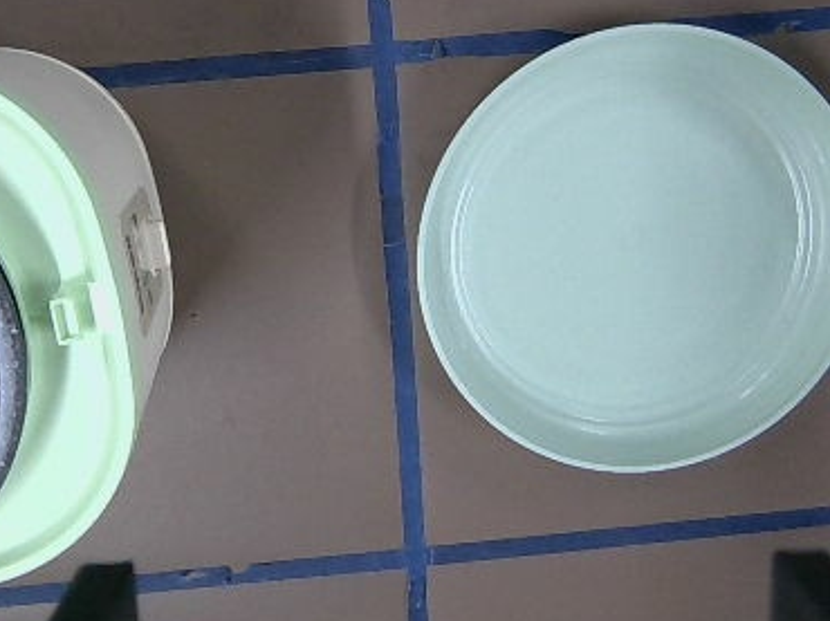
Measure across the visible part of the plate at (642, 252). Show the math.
Real size ≈ 20.1 cm
Opposite edges: (643, 25), (643, 469)
Apparent size = 469 - 25 = 444 px
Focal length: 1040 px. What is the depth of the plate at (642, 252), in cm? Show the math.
Depth = focal length × real size / apparent size = 1040 × 20.1 / 444 = 47.1 cm
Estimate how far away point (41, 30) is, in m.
0.439
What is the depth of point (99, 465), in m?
0.301
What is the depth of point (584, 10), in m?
0.451
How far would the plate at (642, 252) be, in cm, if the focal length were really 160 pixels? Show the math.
Depth = focal length × real size / apparent size = 160 × 20.1 / 444 = 7.2 cm
